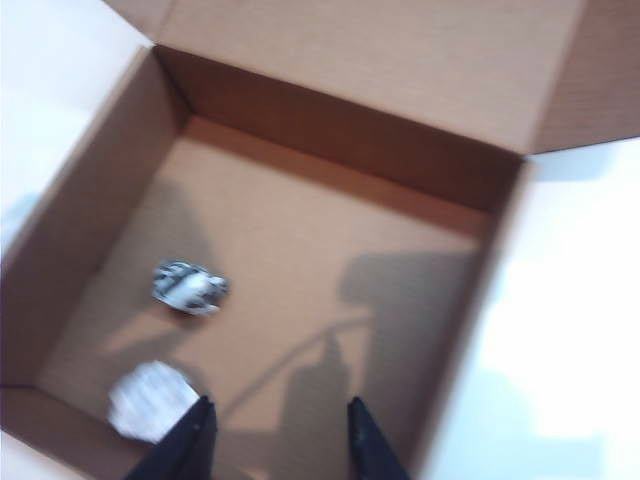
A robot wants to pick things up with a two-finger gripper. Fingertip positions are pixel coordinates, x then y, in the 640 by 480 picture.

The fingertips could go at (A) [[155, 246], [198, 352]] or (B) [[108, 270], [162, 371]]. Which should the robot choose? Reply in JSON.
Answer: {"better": "A", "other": "misses"}

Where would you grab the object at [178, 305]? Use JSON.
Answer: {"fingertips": [[176, 331], [206, 252]]}

